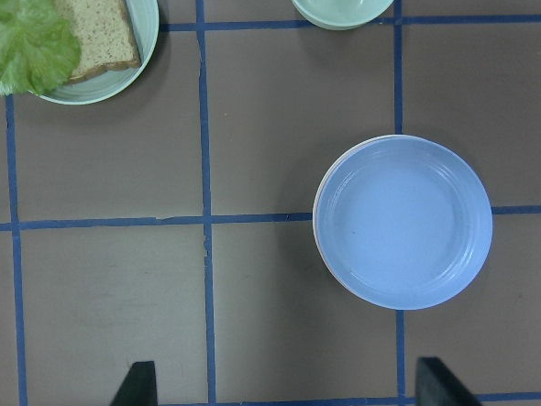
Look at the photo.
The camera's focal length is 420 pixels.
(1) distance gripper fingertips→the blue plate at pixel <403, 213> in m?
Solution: 0.419 m
